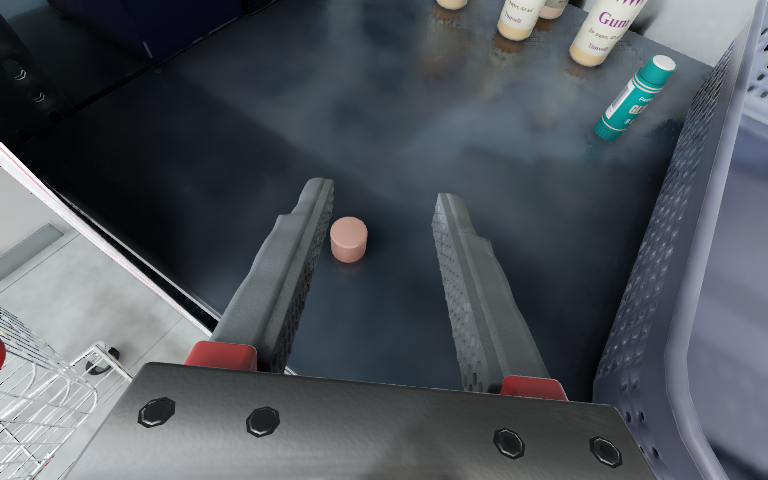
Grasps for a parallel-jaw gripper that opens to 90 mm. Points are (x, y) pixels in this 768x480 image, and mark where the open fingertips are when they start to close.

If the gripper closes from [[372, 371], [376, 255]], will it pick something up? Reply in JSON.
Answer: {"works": false, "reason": "finger_hits_object"}

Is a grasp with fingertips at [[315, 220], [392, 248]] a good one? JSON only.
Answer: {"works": true}

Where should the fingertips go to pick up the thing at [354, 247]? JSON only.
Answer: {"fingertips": [[313, 244], [382, 245]]}

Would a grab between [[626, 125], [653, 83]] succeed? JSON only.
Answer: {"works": true}

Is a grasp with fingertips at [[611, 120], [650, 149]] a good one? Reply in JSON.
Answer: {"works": false, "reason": "misses"}

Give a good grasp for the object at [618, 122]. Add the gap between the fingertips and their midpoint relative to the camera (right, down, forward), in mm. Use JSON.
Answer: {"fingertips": [[608, 85], [660, 114]], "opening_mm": 42, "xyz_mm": [184, -104, 274]}

